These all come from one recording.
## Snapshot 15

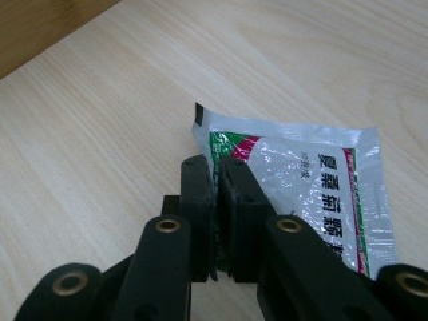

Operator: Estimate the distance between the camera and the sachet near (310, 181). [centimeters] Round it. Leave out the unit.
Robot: 12
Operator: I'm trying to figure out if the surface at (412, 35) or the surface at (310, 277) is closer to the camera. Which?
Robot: surface at (310, 277)
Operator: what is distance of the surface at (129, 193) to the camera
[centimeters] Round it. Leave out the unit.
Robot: 13
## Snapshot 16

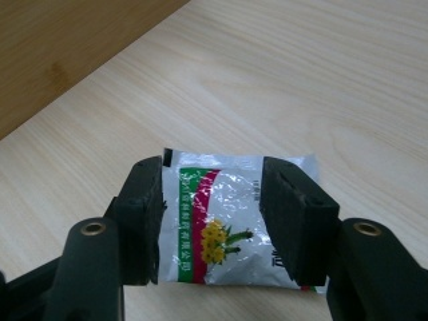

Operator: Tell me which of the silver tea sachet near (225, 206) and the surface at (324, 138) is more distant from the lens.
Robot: surface at (324, 138)
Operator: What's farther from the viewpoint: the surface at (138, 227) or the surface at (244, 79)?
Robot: surface at (244, 79)
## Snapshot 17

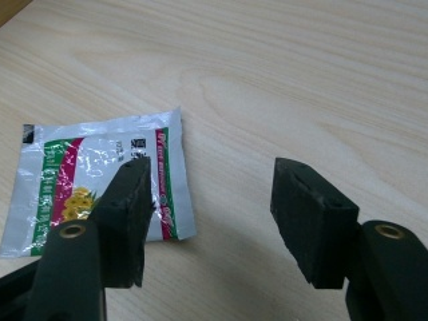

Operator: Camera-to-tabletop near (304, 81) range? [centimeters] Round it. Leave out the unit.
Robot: 17
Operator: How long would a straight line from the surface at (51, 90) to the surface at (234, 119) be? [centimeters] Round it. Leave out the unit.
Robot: 11
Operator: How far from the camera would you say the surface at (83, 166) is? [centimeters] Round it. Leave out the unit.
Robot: 13
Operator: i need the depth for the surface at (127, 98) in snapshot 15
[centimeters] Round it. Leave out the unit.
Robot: 15
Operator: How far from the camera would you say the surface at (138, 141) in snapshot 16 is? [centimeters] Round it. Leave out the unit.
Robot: 18
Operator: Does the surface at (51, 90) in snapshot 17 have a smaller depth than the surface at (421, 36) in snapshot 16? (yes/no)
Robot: yes
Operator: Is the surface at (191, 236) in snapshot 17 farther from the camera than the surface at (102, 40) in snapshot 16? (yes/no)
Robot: no
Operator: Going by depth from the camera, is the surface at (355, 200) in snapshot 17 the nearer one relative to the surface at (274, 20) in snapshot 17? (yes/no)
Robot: yes
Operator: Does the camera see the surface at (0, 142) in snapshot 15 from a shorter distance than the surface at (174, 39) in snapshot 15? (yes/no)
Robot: yes
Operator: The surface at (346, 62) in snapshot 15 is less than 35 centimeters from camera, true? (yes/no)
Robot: yes
